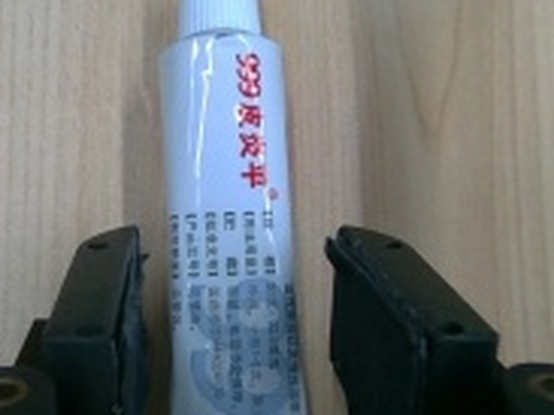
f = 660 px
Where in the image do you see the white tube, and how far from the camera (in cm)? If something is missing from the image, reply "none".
(231, 159), 10.4 cm
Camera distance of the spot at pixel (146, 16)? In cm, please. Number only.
12.8
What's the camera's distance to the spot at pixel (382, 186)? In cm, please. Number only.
13.0
